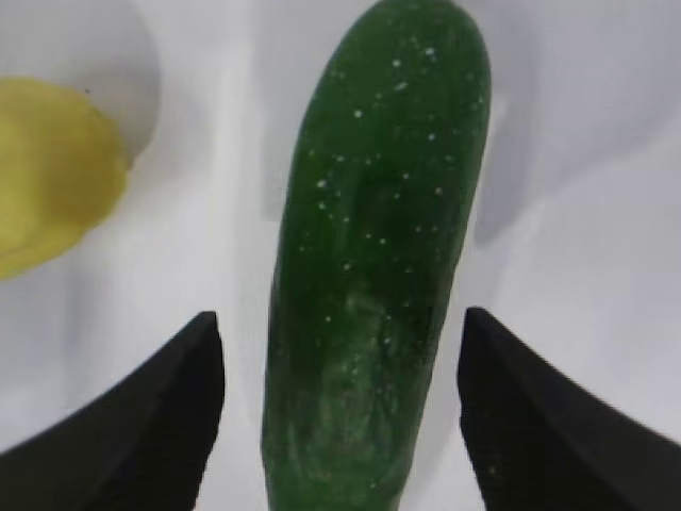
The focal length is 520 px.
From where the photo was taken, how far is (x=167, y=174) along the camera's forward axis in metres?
0.154

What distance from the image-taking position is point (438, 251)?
0.380 feet

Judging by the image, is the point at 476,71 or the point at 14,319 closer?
the point at 476,71

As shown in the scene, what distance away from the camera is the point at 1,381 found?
185 mm

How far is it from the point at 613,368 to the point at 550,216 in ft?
0.171

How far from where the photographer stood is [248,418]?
178 mm

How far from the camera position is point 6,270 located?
4.88 inches

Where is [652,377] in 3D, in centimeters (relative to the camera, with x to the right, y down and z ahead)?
(9.2, 4.2, 15.7)

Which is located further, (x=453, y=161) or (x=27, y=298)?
(x=27, y=298)

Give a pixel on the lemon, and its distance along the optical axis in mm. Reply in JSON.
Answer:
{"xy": [47, 175], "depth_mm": 117}

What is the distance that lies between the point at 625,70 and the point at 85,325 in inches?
6.92

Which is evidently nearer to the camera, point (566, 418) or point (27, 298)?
point (566, 418)

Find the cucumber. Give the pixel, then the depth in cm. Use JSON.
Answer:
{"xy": [372, 266], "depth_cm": 11.3}

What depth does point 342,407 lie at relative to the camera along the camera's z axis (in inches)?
4.82

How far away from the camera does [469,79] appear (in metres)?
0.112

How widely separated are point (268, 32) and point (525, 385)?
10.7cm

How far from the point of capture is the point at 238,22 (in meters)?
0.140

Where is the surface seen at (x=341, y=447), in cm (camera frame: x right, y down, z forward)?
(-0.1, 5.1, 12.6)

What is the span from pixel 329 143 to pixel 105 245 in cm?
8.9
